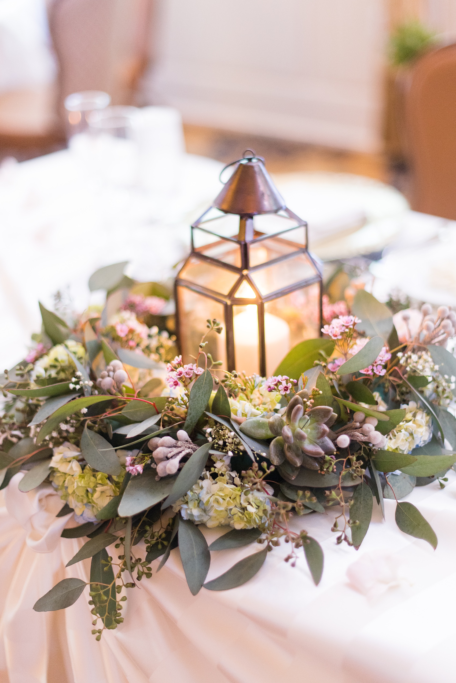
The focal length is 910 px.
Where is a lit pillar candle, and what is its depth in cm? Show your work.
Pixel: (252, 341)
Edges: (254, 305), (267, 375)
Size in pixels = sqrt((267 - 254)^2 + (375 - 305)^2) = 71 px
Real size ≈ 8.2 cm
Depth = focal length * real size / size in pixels = 910 * 8.2 / 71 = 105.1 cm
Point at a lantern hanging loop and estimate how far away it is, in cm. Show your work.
Pixel: (239, 161)
Edges: (218, 176), (255, 154)
Size in pixels = sqrt((255 - 218)^2 + (176 - 154)^2) = 43 px
Real size ≈ 4.8 cm
Depth = focal length * real size / size in pixels = 910 * 4.8 / 43 = 101.6 cm
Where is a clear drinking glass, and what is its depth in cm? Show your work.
Pixel: (114, 144)
Edges: (108, 106), (121, 184)
Size in pixels = sqrt((121 - 108)^2 + (184 - 106)^2) = 79 px
Real size ≈ 13.2 cm
Depth = focal length * real size / size in pixels = 910 * 13.2 / 79 = 152.1 cm
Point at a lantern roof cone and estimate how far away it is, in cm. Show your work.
Pixel: (249, 189)
Edges: (248, 215), (250, 149)
Size in pixels = sqrt((250 - 248)^2 + (215 - 149)^2) = 66 px
Real size ≈ 7.1 cm
Depth = focal length * real size / size in pixels = 910 * 7.1 / 66 = 97.9 cm
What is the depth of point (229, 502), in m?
0.875
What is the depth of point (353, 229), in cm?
142.2
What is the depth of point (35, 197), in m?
1.677
